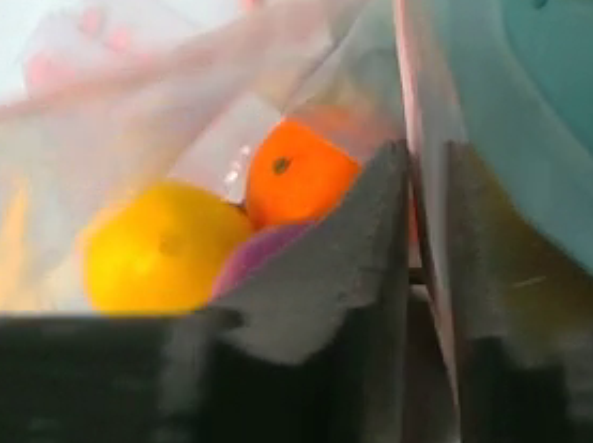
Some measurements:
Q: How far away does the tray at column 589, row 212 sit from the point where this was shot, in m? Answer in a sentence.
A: The tray at column 589, row 212 is at a depth of 0.313 metres.
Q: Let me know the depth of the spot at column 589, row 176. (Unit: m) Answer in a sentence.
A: The spot at column 589, row 176 is at a depth of 0.320 metres.
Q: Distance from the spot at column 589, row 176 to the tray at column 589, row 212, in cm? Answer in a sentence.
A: distance from the tray at column 589, row 212 to the spot at column 589, row 176 is roughly 1.7 centimetres
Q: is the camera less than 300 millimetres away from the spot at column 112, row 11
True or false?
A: false
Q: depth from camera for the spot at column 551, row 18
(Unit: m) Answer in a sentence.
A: The spot at column 551, row 18 is at a depth of 0.345 metres.
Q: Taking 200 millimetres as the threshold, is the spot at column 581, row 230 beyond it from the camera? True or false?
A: true
